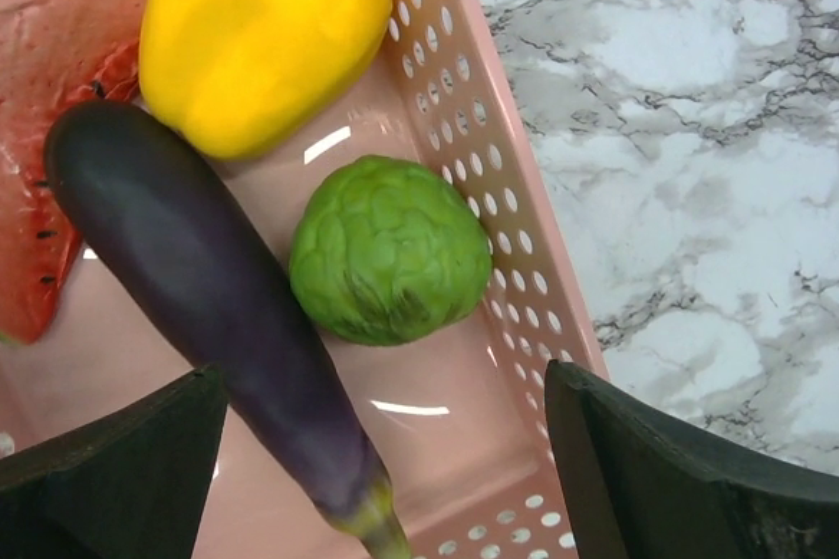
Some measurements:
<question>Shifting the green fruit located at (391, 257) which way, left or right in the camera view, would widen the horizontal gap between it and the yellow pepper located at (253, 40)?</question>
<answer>right</answer>
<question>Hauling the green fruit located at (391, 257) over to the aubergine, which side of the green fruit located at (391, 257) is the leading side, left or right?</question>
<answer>left</answer>
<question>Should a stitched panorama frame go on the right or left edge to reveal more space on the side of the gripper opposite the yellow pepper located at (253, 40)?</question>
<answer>right</answer>
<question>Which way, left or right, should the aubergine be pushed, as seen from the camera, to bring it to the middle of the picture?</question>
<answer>right</answer>
